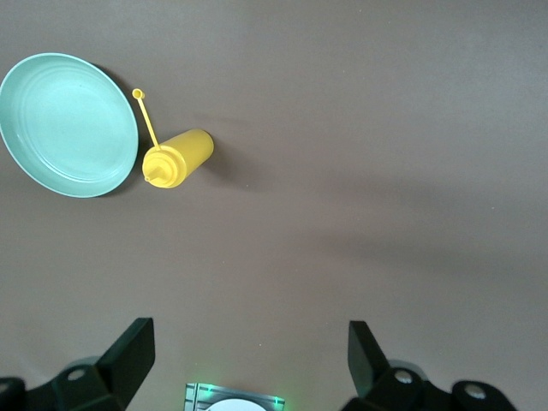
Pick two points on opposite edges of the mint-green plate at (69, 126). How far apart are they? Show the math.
True size: about 19.8 cm
Opposite edges: (68, 56), (68, 195)
Apparent size = 195 - 56 = 139 px
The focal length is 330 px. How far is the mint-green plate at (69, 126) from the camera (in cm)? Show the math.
Depth = focal length * true size / apparent size = 330 * 19.8 / 139 = 47.0 cm
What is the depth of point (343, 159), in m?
0.487
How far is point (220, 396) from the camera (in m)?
0.652
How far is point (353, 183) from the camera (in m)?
0.498
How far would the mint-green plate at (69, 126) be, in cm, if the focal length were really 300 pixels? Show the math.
Depth = focal length * true size / apparent size = 300 * 19.8 / 139 = 42.7 cm
